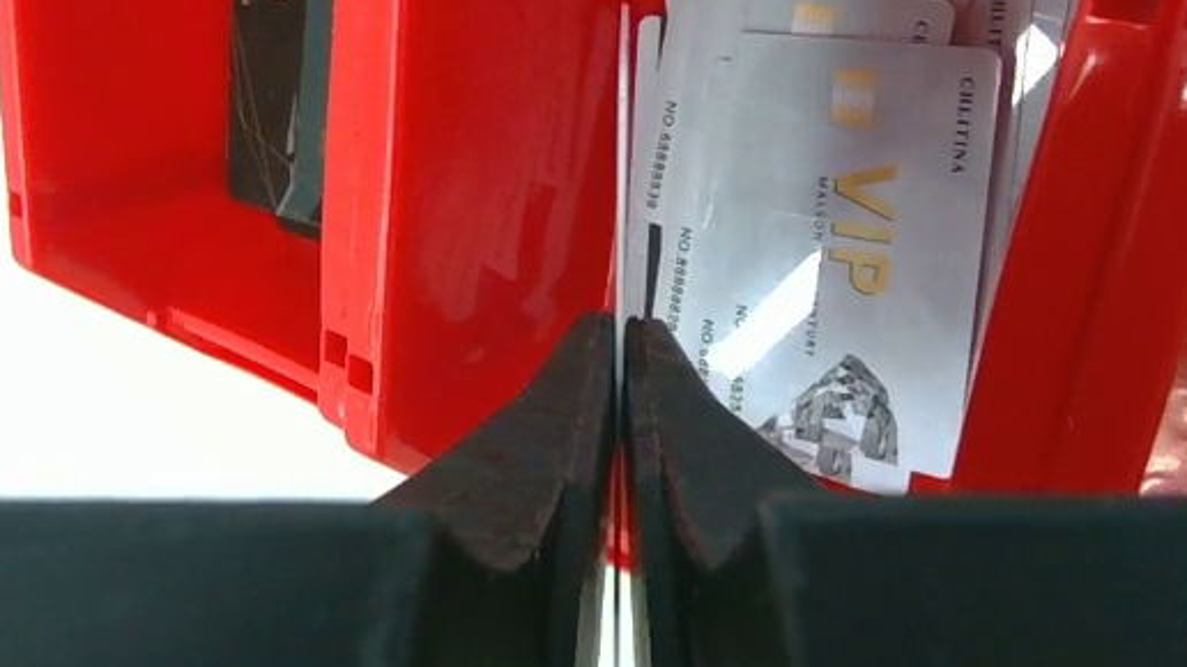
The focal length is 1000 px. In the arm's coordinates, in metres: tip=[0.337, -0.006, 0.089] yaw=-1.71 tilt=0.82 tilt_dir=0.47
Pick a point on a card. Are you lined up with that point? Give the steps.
Card: pixel (817, 311)
Where the gripper would land if lowered vertically: (797, 234)
Gap right in the picture ≈ 0.005 m
Gap up in the picture ≈ -0.016 m
Picture right, in the arm's axes = (cos(yaw), sin(yaw)) = (cos(-1.71), sin(-1.71)) = (-0.139, -0.990)
Picture up, in the arm's axes = (-sin(yaw), cos(yaw)) = (0.990, -0.139)
Move = gap right · picture right + gap up · picture up = 0.005 · (-0.139, -0.990) + (-0.016) · (0.990, -0.139) = (-0.017, -0.003) m
Goal = tip + move = (0.337, -0.006) + (-0.017, -0.003) = (0.320, -0.009) m
Distance to move = √((-0.017)² + (-0.003)²) = 0.017 m
Lined up (within 0.02 m)? 0.017 < 0.02, so yes
